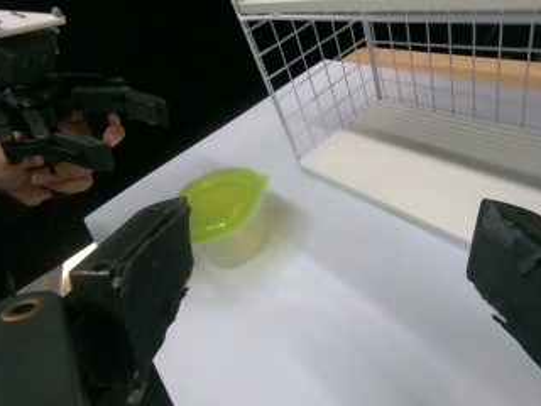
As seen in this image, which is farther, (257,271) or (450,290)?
(257,271)

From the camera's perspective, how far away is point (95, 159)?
0.905 feet

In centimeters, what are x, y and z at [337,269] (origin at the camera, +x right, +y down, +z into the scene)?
(6.1, 6.0, 32.9)

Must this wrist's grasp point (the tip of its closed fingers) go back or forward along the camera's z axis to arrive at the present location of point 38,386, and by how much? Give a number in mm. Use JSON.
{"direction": "back", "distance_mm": 63}

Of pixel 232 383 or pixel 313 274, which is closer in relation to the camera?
pixel 232 383

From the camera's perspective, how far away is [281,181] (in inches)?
17.98

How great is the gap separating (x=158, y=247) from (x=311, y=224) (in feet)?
1.027

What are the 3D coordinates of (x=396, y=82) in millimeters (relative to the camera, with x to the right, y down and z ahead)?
(187, -179, 533)

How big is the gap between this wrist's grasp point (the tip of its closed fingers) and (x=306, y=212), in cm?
28.8

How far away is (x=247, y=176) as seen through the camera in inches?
14.83

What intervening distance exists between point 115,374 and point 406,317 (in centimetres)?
24.9

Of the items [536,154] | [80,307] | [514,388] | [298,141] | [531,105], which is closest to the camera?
[80,307]

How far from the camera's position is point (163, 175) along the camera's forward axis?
581 millimetres

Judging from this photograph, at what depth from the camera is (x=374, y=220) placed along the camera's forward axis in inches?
13.93

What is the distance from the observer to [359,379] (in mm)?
253

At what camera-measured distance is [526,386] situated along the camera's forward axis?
213 mm

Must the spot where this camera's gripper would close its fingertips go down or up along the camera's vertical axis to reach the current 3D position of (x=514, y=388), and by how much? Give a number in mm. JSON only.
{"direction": "down", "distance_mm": 107}

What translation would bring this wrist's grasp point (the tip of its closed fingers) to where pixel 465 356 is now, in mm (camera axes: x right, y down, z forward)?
(115, 96, 126)

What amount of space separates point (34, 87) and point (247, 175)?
198 millimetres

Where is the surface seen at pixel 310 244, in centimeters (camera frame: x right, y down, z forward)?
(4.0, 4.1, 36.3)

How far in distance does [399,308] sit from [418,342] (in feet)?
0.099

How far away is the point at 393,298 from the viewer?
28.8cm

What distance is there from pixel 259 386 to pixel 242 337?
4.6cm

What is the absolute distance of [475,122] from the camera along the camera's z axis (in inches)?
15.09

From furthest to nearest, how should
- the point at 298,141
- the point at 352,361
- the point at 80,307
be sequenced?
the point at 298,141
the point at 352,361
the point at 80,307

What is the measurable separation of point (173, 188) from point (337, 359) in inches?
13.98
